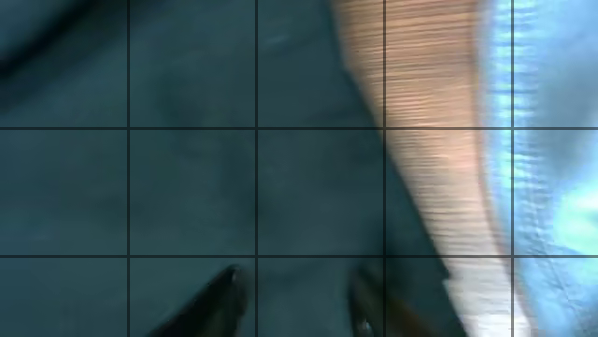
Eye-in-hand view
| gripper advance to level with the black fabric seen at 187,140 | 9.4 centimeters |
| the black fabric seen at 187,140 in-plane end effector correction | 6.4 centimeters to the left and 1.2 centimeters up |
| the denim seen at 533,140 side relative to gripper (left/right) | Right |
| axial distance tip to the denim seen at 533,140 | 6.9 centimeters |
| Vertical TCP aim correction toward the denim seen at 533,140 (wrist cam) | Up |
